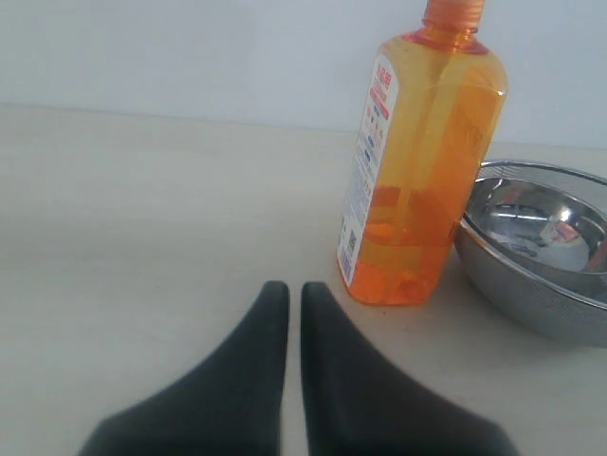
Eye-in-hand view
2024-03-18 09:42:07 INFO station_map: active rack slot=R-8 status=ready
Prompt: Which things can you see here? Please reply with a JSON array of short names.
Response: ["bottle", "metal bowl", "gripper fingers"]

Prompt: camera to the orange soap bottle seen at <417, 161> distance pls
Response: 318mm.

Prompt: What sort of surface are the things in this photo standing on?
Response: They are standing on a plain, pale, flat surface that looks like a tabletop.

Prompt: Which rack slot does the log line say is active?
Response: The active rack slot is R-8.

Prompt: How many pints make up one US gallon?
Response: There are eight US pints in one US gallon.

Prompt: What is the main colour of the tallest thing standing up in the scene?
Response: Bright orange

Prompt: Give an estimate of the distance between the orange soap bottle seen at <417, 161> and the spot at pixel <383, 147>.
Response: 25mm.

